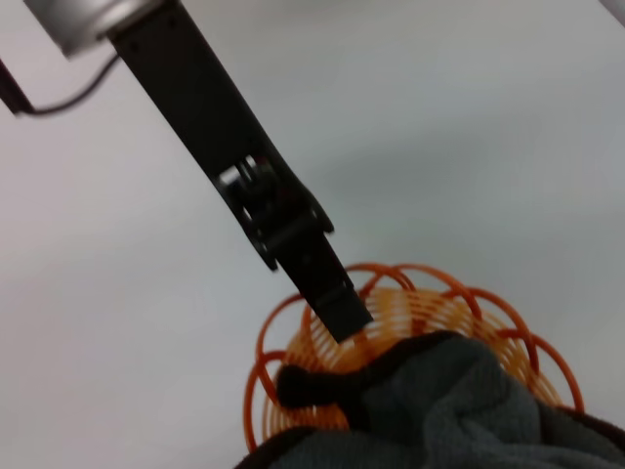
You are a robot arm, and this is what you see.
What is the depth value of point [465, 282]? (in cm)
I'd say 34.4 centimeters.
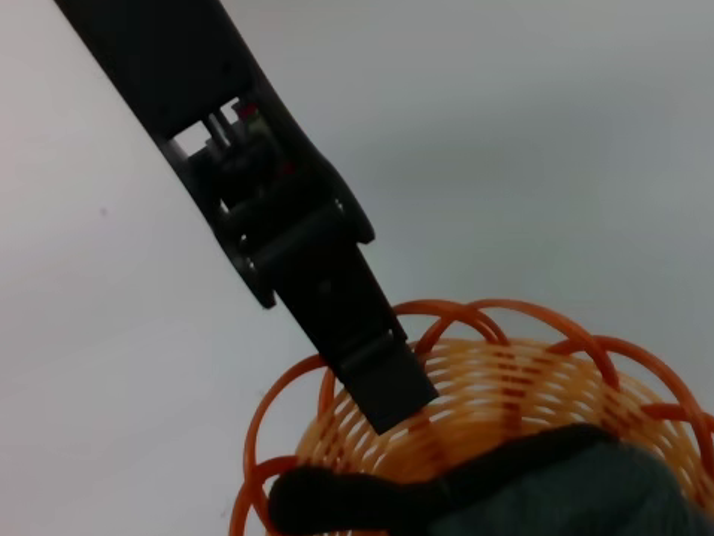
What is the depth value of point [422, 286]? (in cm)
I'd say 33.9 centimeters.
